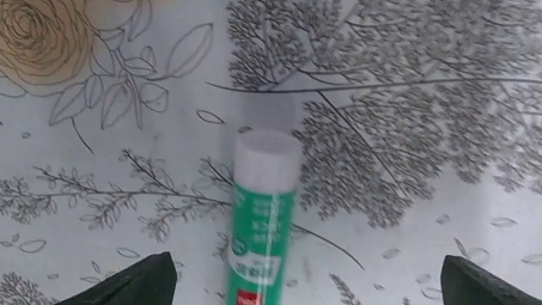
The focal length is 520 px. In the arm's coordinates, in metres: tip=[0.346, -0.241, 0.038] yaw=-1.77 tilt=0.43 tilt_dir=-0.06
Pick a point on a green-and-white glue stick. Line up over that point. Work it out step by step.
Green-and-white glue stick: at (263, 246)
Spot straight below the gripper: (310, 222)
Gap right in the picture ≈ -0.014 m
Gap up in the picture ≈ 0.001 m
Picture right, in the arm's axes = (cos(yaw), sin(yaw)) = (cos(-1.77), sin(-1.77)) = (-0.198, -0.980)
Picture up, in the arm's axes = (-sin(yaw), cos(yaw)) = (0.980, -0.198)
Move = gap right · picture right + gap up · picture up = -0.014 · (-0.198, -0.980) + 0.001 · (0.980, -0.198) = (0.004, 0.014) m
Target = tip + move = (0.346, -0.241) + (0.004, 0.014) = (0.350, -0.227) m
Distance to move = √(0.004² + 0.014²) = 0.015 m
Lined up before moving (within 0.02 m)? 0.015 < 0.02, so yes
